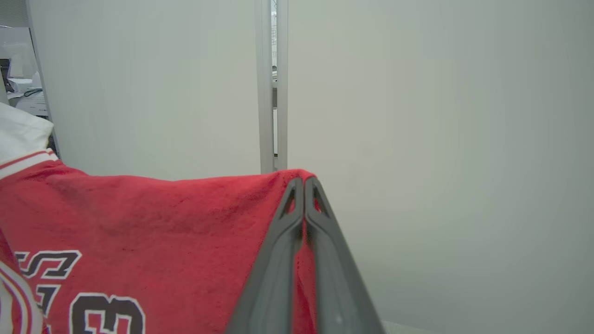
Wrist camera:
Input: Say how far pixel (x=110, y=118) is from pixel (x=250, y=105). In m, please.
Output: 0.568 m.
Input: Taking pixel (x=426, y=108) as the reference, how far behind it is pixel (x=110, y=118) in depth in m?
Output: 0.297 m.
Input: Estimate depth: pixel (x=322, y=46). In m, please.
Output: 0.549 m.
Input: What's the range from the camera to pixel (x=489, y=26) in m?
Output: 0.440 m.
